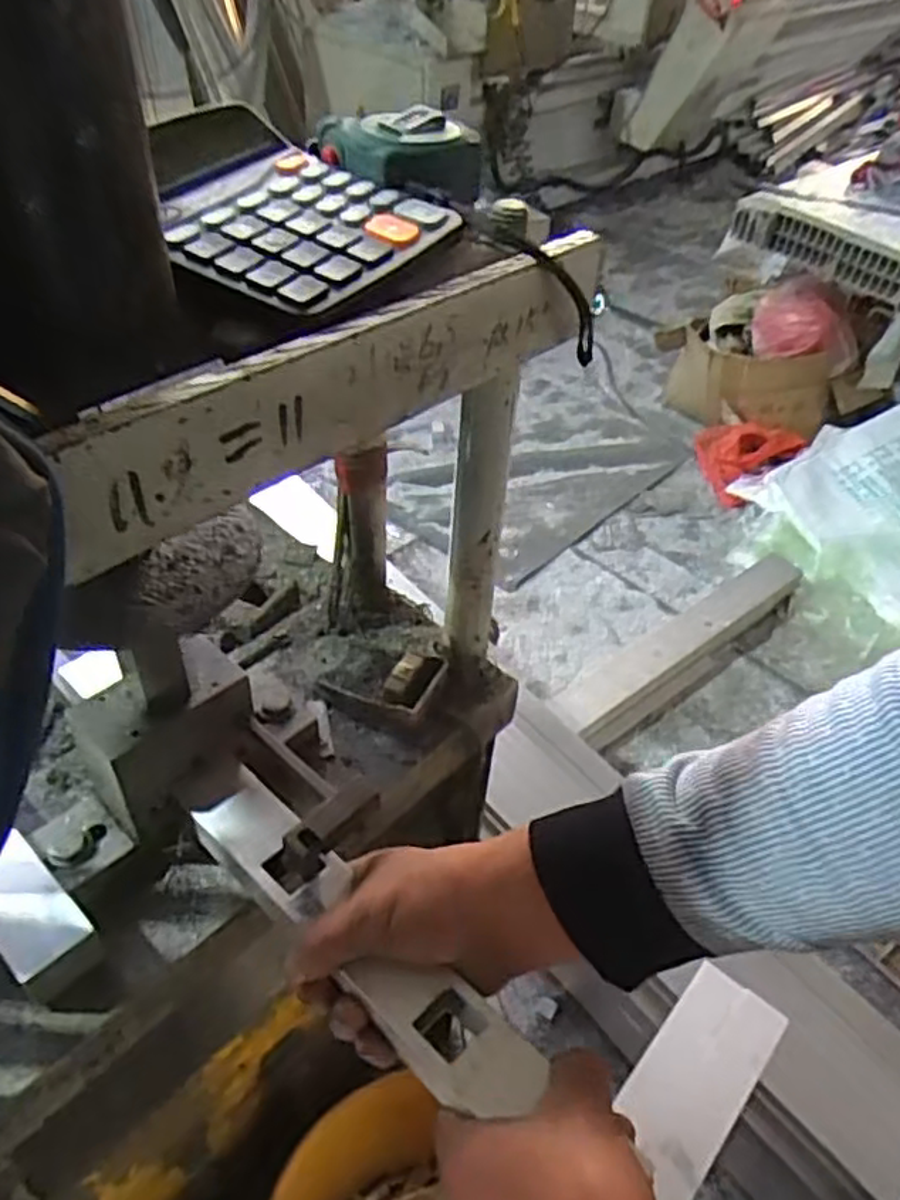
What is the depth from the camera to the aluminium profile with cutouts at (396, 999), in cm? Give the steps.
Edge pixels: (215, 805), (528, 1115)
Physical size across the view ≈ 22.5 cm
Size in pixels = √((528 − 215)² + (1115 − 805)²) = 441 px
Focal length ≈ 850 px
Distance from the camera = focal length × physical size / size in pixels = 850 × 22.5 / 441 = 43.4 cm
